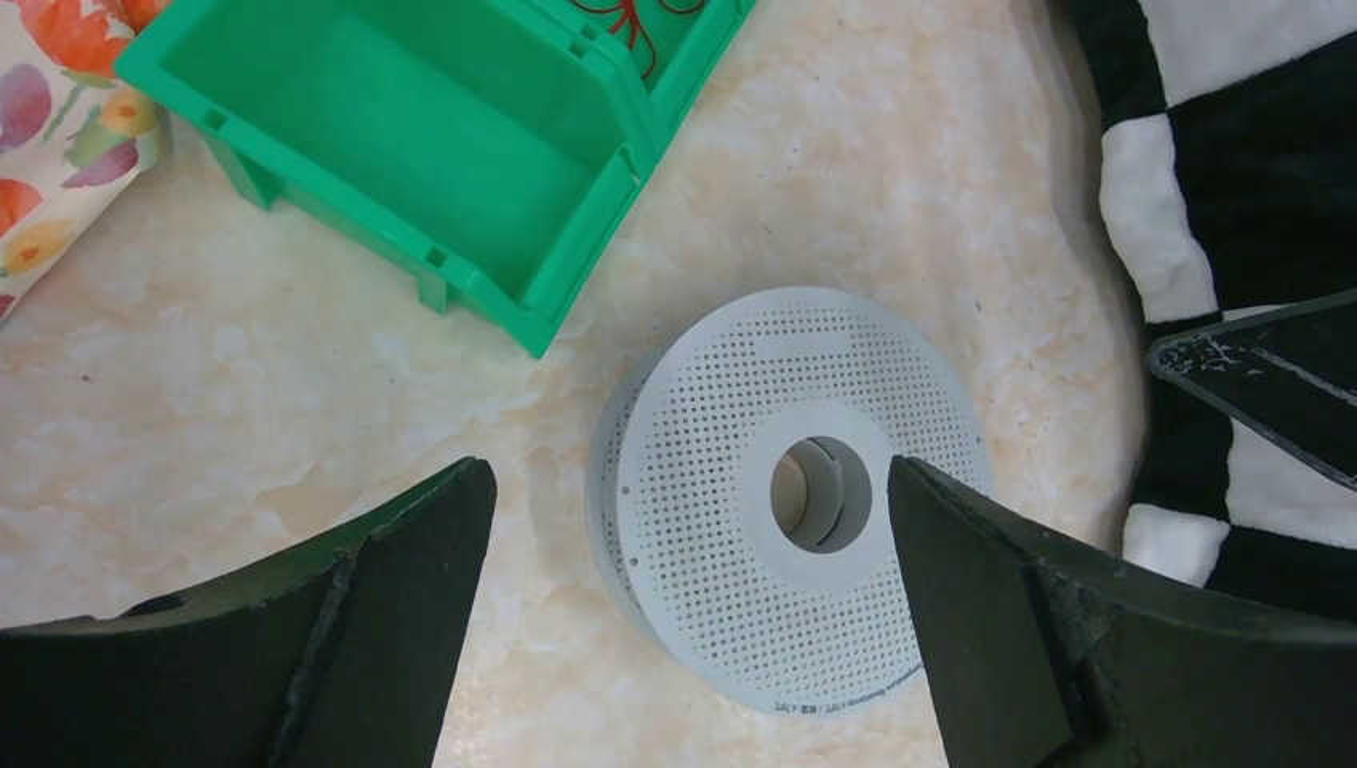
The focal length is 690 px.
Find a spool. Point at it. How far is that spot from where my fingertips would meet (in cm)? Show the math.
Where the fingertips would meet: pixel (689, 474), depth ≈ 14.9 cm
Spool: pixel (760, 420), depth ≈ 31.8 cm
Ahead = object depth - fingertip depth = 31.8 - 14.9 = 16.9 cm
Right of the fingertips ≈ 3.3 cm
Down from the fingertips ≈ -0.3 cm
Straight-line distance = sqrt(ahead^2 + right^2 + down^2) = sqrt(16.9^2 + 3.3^2 + (-0.3)^2) = 17.2 cm
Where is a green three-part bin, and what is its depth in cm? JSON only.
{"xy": [460, 124], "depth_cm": 35.4}
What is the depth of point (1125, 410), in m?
0.490
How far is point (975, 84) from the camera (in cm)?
48.3
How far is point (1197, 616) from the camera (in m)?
0.069
